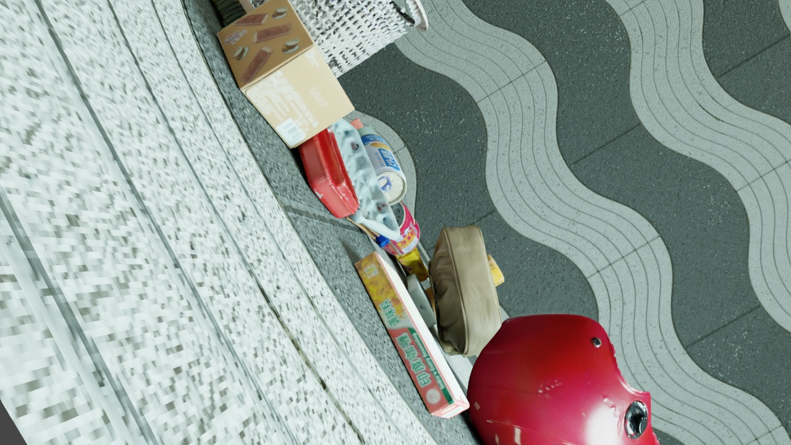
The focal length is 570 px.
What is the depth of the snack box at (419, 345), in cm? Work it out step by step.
Opposite edges: (369, 254), (454, 417)
Real span ≈ 17.2 cm
Span in pixels = sqrt((454 - 369)^2 + (417 - 254)^2) = 184 px
Depth = focal length * real span / span in pixels = 570 * 17.2 / 184 = 53.3 cm
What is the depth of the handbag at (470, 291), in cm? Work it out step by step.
Opposite edges: (456, 226), (473, 356)
Real span ≈ 20.4 cm
Span in pixels = sqrt((473 - 456)^2 + (356 - 226)^2) = 131 px
Depth = focal length * real span / span in pixels = 570 * 20.4 / 131 = 88.8 cm
